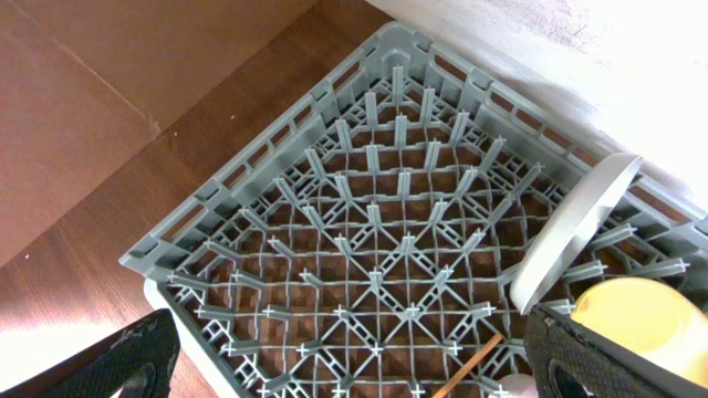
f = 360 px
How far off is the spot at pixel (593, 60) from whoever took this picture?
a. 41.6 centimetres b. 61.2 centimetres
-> a.
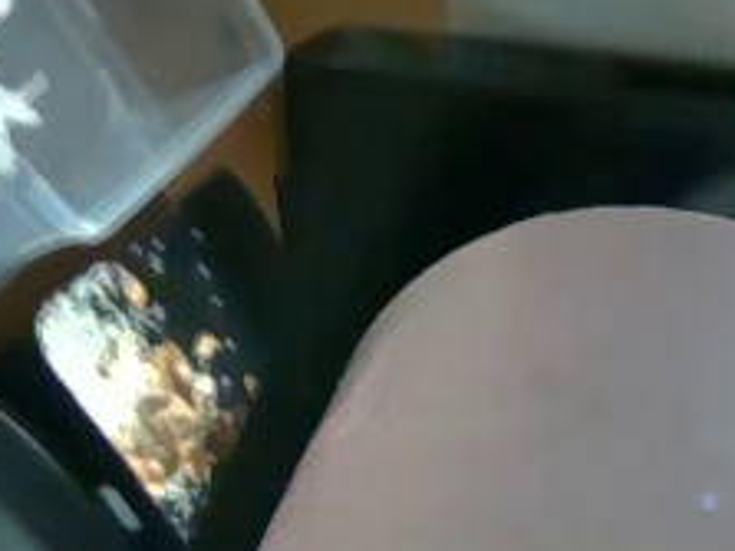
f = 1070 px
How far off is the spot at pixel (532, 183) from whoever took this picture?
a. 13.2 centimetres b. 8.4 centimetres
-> a.
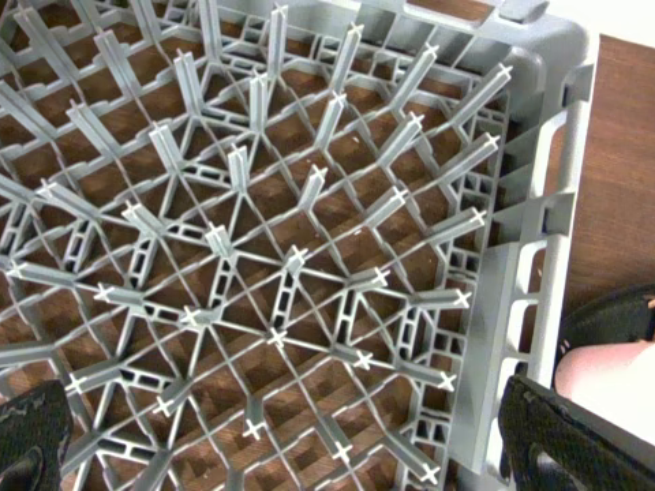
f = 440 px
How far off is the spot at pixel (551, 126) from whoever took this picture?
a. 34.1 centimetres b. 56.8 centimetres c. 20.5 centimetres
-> a.
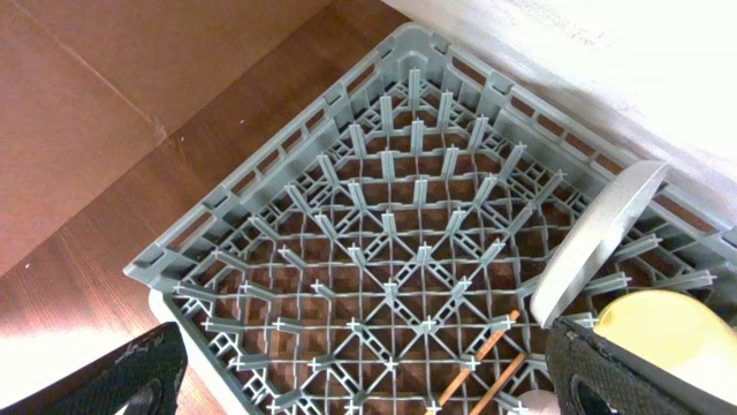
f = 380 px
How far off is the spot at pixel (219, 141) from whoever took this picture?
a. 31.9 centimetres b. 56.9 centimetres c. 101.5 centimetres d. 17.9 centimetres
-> b.
